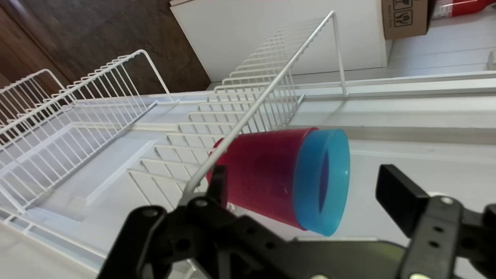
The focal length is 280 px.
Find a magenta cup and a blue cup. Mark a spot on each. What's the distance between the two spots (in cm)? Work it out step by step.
Magenta cup: pixel (261, 174), depth: about 19.6 cm
Blue cup: pixel (308, 186), depth: about 17.8 cm
Difference across the image: about 2.9 cm
Depth difference = 19.6 - 17.8 = 1.8 cm
Distance = sqrt(difference across the image^2 + depth difference^2) = sqrt(2.9^2 + 1.8^2) = 3.4 cm
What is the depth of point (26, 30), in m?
0.73
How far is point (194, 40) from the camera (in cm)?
114.0
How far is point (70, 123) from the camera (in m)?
0.67
